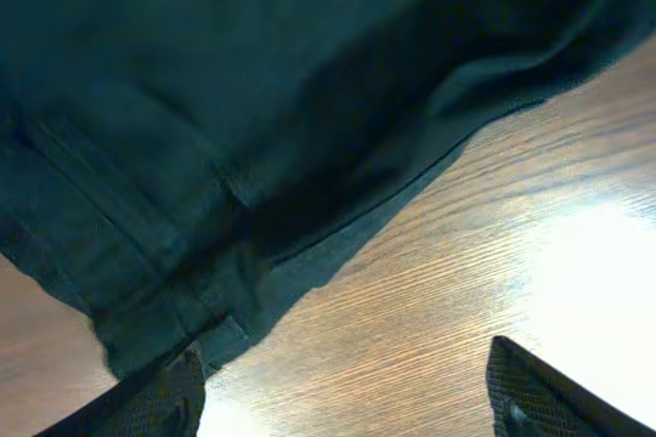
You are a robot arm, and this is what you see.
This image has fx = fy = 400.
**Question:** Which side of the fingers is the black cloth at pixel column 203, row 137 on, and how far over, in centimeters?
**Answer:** 7.5 centimeters to the left.

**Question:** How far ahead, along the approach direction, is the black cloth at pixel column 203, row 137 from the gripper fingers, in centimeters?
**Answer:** Roughly 13.2 centimeters.

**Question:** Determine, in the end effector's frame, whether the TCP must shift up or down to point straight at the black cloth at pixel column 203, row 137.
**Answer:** Up.

